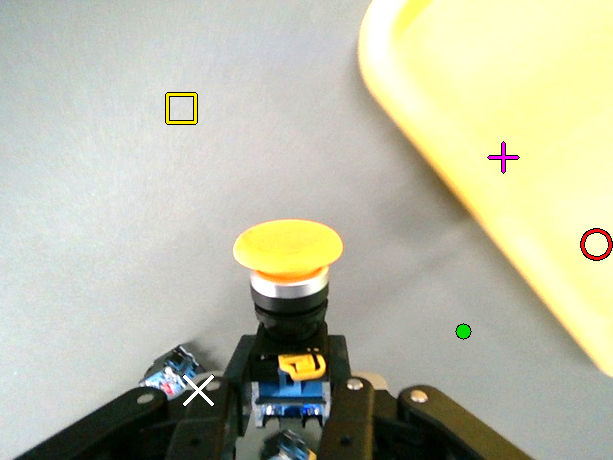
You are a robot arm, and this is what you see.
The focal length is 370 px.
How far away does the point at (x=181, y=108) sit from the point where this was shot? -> approx. 239 millimeters
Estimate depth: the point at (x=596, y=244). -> approx. 259 millimeters
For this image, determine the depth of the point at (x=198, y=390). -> approx. 116 millimeters
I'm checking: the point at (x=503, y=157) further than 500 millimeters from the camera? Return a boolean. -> false
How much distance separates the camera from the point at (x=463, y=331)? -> approx. 299 millimeters
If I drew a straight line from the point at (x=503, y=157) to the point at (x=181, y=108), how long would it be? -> approx. 210 millimeters
